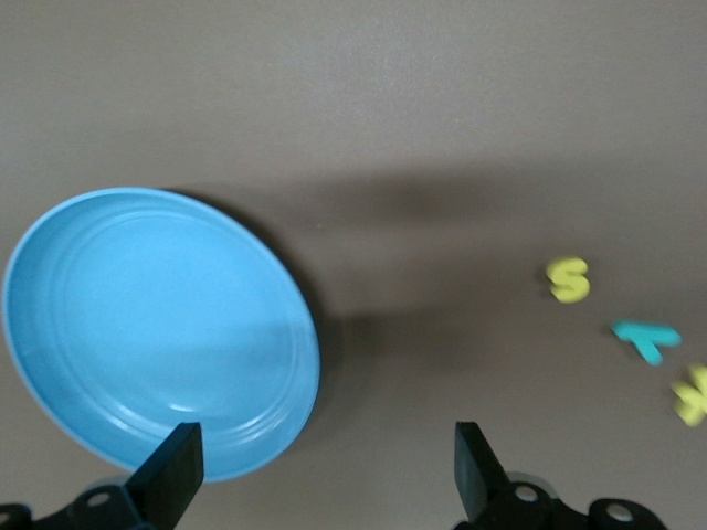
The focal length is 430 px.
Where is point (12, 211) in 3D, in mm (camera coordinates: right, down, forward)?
(-216, -37, 266)

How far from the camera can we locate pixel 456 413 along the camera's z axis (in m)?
0.282

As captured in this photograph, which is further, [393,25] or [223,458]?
[223,458]

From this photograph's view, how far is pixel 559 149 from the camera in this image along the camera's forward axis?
226 millimetres

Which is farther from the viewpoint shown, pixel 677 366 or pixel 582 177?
pixel 677 366

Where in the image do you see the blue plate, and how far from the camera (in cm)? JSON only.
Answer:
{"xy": [143, 331], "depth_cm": 27.6}

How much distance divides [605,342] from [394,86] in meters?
0.195

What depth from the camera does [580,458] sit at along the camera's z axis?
0.930ft

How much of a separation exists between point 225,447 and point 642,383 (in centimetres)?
27.1

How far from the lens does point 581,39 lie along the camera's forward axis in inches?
8.25

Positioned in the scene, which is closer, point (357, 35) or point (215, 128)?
point (357, 35)

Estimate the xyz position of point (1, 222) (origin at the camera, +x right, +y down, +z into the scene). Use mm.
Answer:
(-225, -30, 269)

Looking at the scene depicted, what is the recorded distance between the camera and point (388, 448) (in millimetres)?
295

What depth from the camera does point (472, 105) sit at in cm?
22.3

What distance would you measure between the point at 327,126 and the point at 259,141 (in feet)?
0.130

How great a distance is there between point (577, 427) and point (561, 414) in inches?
0.58

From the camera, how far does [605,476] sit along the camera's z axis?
286 millimetres

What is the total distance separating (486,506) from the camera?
0.110 m
